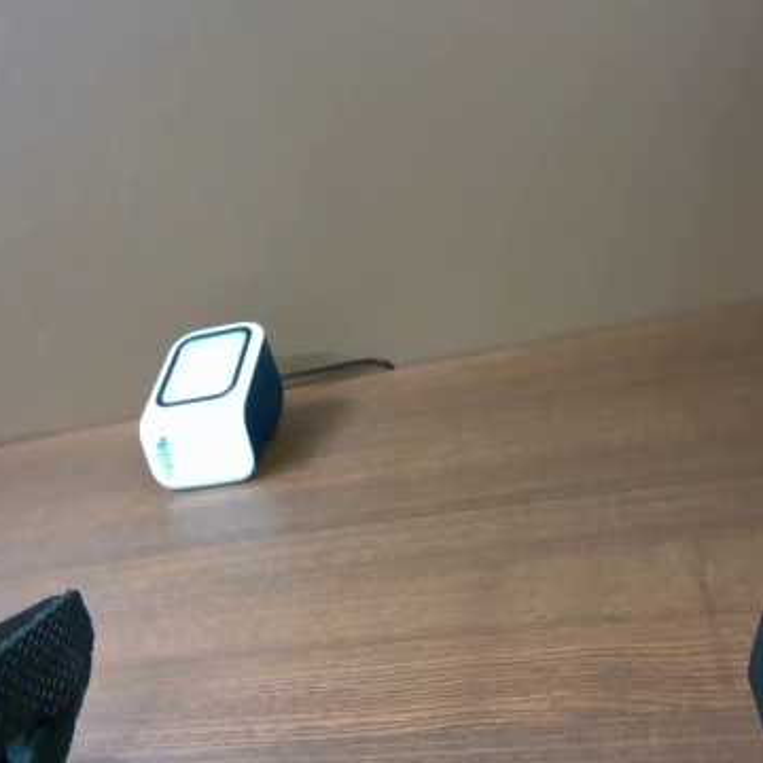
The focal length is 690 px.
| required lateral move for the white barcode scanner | left |
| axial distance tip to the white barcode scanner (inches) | 15 |
